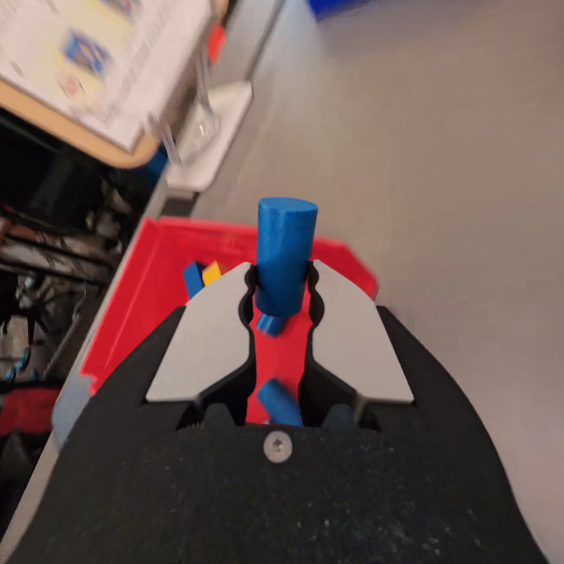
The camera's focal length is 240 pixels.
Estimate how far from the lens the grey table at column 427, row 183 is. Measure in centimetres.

24.6 cm

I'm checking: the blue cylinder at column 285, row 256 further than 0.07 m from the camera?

yes

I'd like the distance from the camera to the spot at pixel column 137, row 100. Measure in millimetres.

322 mm

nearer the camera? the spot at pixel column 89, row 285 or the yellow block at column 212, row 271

the yellow block at column 212, row 271

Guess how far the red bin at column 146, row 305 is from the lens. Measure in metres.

0.335 m

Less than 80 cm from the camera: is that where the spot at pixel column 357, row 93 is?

yes

